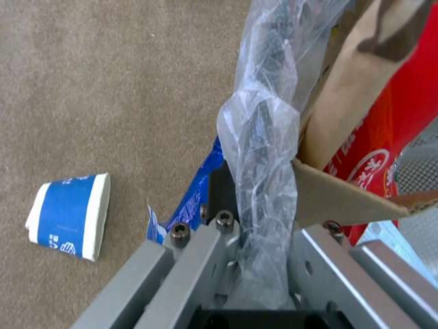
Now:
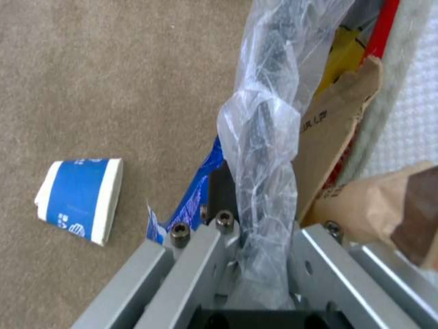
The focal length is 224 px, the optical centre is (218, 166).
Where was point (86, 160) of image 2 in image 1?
[73, 178]
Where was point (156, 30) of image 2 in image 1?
[137, 41]
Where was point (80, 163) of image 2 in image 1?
[68, 182]
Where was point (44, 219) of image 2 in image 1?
[35, 241]
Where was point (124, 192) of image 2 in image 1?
[113, 205]
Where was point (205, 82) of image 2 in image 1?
[187, 86]
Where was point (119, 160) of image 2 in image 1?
[105, 174]
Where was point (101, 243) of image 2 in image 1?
[92, 259]
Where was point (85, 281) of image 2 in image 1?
[79, 297]
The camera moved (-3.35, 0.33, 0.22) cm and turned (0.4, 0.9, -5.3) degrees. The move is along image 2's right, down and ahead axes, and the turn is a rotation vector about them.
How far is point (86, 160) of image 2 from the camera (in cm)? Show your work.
In image 1: (73, 178)
Lens distortion: small
With the camera's turn undone = (73, 178) rotated by (-0.4, -0.9, 5.3) degrees = (67, 166)
Shift in x = 67 - 86 = -19 px
Pixels from centre = 67 - 218 = -151 px
Depth = (focal length * move right - pixels from centre * move ahead) / shift = (224 * (-3.35) - (-151) * 0.22) / (-19) = (-750.4 - (-33.22)) / (-19) = -717.18 / (-19) = 37.7 cm
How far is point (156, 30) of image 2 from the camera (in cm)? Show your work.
In image 1: (137, 41)
Lens distortion: small, but non-square pixels can throw off triangulation
Depth by eye ≈ 49.6 cm
